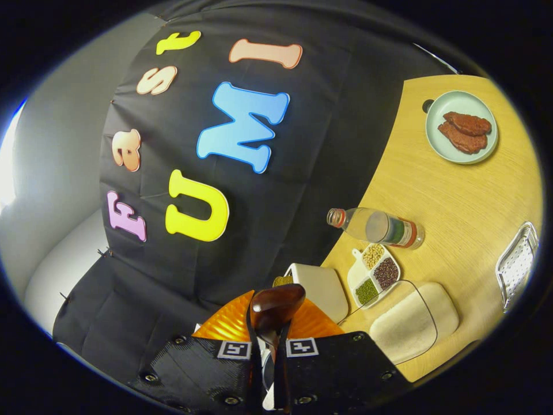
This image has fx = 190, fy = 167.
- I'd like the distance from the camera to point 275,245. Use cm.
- The camera is 73.3 centimeters from point 275,245.
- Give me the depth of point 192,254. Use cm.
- Approximately 79.8 centimeters.
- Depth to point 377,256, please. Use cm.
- The depth is 39.0 centimeters.
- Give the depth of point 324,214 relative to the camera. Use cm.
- I'd estimate 66.5 centimeters.
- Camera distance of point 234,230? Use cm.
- Roughly 72.7 centimeters.
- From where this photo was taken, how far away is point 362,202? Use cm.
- Roughly 55.4 centimeters from the viewpoint.
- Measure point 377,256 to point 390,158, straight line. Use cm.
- Approximately 31.0 centimeters.
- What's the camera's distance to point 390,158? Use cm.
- The camera is 44.3 centimeters from point 390,158.
